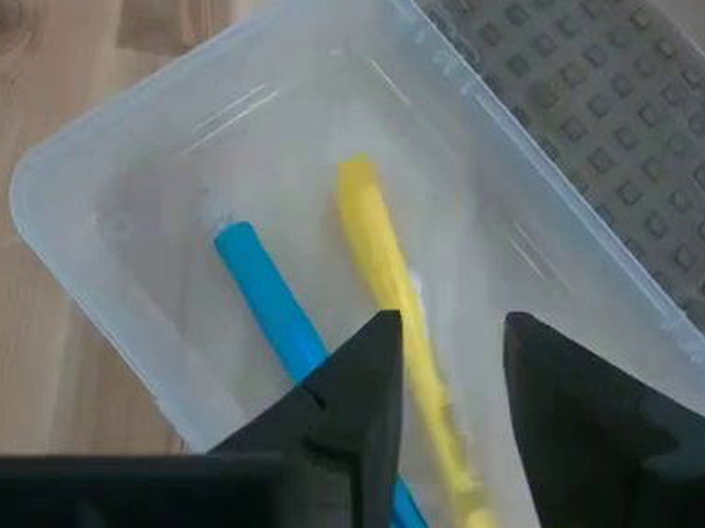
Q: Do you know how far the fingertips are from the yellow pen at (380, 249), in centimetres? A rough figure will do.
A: 9 centimetres
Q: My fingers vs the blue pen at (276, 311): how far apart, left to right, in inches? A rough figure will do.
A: 2 inches to the left
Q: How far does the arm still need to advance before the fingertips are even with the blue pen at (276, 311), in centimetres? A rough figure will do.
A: 6 centimetres
